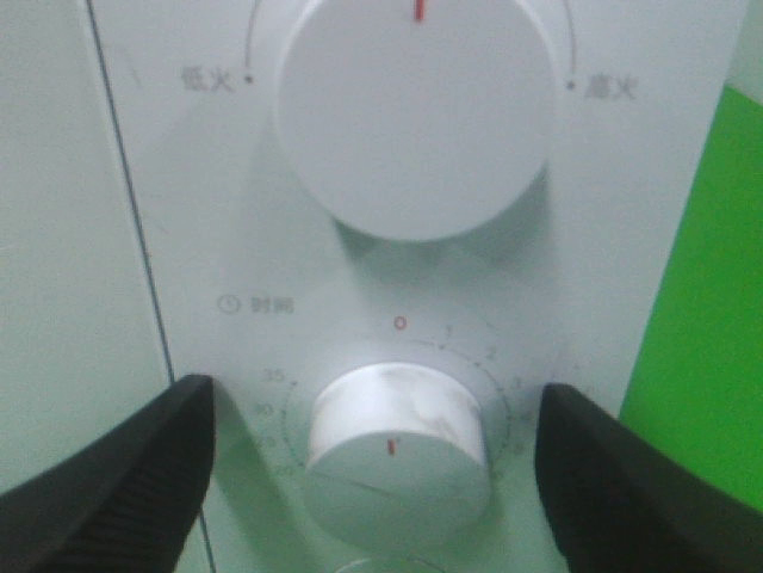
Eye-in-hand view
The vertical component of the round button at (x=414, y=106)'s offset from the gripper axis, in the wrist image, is 64 millimetres up.
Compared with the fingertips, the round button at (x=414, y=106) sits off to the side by 3 millimetres right.
